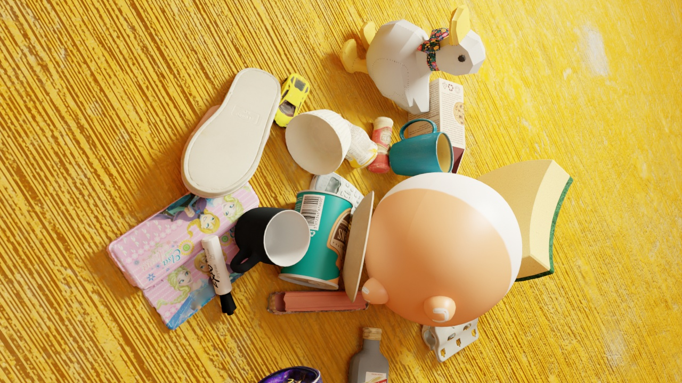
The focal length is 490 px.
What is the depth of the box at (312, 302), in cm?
83.5
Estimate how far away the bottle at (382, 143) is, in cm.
96.4
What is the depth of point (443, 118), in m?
0.980
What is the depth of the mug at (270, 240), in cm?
74.2
